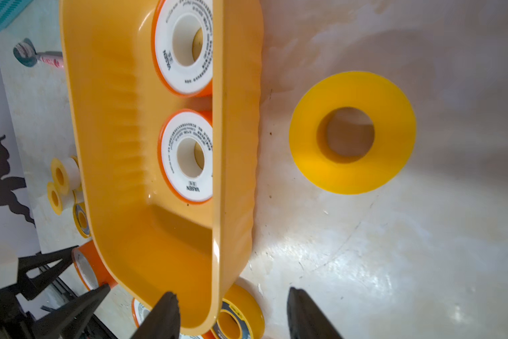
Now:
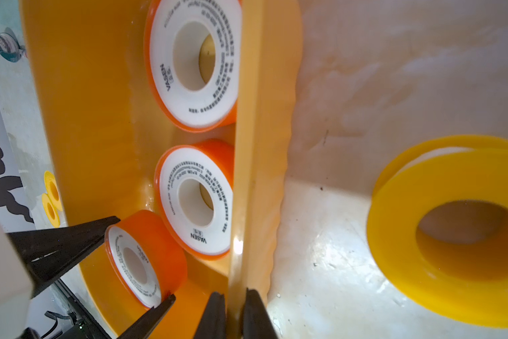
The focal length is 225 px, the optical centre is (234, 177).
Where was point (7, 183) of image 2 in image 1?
[11, 183]
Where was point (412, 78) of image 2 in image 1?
[317, 46]
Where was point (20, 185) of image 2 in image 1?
[23, 185]
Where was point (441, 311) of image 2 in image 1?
[336, 190]
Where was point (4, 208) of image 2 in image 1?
[6, 207]
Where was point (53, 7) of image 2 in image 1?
[76, 10]
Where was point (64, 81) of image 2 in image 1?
[80, 66]
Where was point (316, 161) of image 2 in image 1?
[266, 113]
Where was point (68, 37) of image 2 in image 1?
[85, 32]
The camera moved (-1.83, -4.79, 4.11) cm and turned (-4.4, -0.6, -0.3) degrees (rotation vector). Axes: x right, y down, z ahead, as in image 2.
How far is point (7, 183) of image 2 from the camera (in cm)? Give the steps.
Match in image 1: (11, 183)
Lens distortion: small
Corrected for the turn = (11, 183) rotated by (4.4, 0.6, 0.3) degrees = (15, 165)
Disparity in y = 165 − 183 = -18 px
Pixels from centre = 165 − 177 = -12 px
Depth = (focal length × move down − pixels from centre × move ahead) / disparity = (225 × (-4.79) − (-12) × 4.11) / (-18) = (-1077.75 − (-49.32)) / (-18) = -1028.43 / (-18) = 57.1 cm
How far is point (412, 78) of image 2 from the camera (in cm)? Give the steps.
Match in image 1: (317, 46)
Lens distortion: small, but non-square pixels can throw off triangulation
Estimated depth ≈ 8.9 cm
